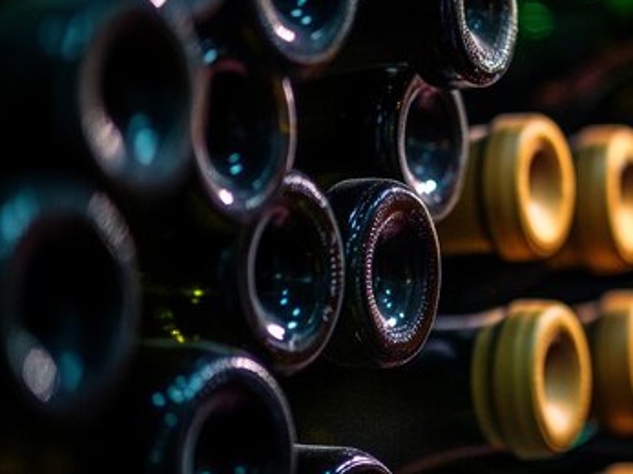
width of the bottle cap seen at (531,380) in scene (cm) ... 5.2
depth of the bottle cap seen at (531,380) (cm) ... 69.8
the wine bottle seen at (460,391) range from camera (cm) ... 70.8
